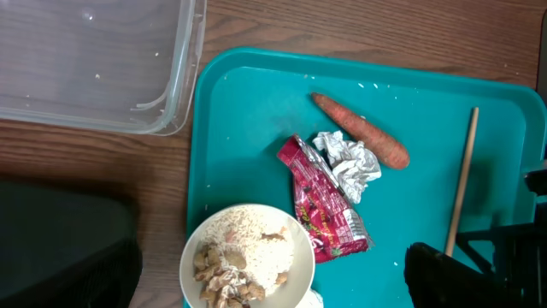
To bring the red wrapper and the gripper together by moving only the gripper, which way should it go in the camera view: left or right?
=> right
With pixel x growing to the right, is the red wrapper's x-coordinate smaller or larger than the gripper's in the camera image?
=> larger
